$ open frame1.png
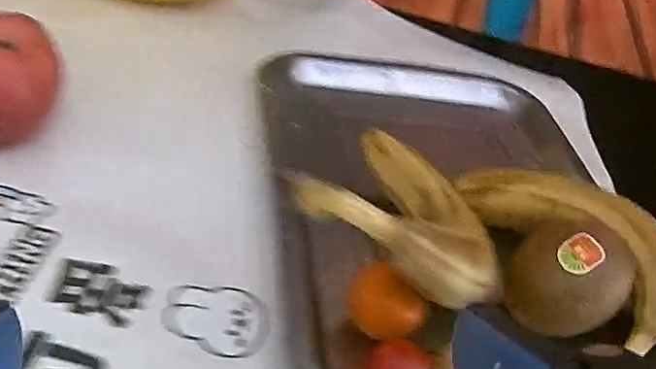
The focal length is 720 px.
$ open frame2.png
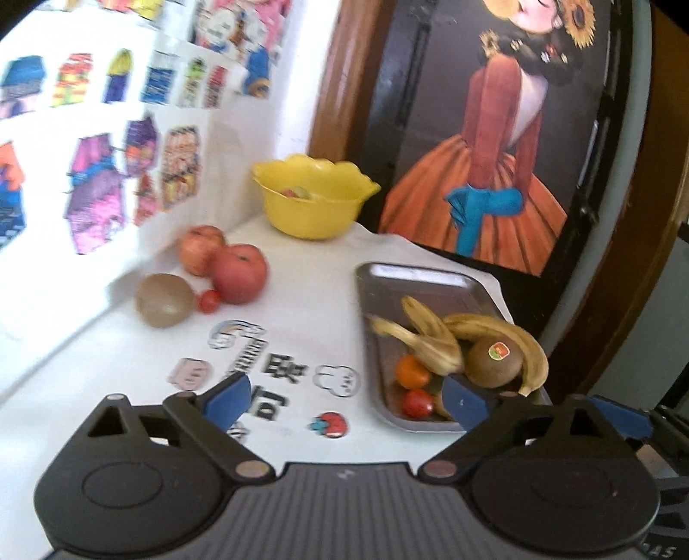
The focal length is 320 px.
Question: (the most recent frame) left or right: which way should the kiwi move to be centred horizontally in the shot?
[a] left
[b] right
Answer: [a] left

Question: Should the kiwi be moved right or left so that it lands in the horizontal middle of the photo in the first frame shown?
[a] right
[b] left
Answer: [b] left

